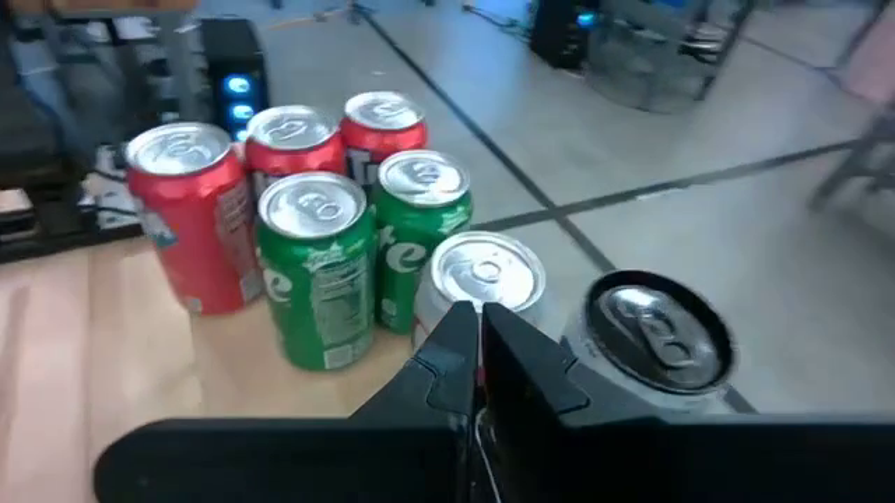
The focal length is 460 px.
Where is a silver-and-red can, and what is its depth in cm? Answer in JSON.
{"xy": [188, 186], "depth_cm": 25.1}
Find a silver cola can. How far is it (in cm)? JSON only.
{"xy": [645, 333], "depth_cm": 15.8}
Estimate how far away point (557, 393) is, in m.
0.065
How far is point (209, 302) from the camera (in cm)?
30.8
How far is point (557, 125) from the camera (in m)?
2.720
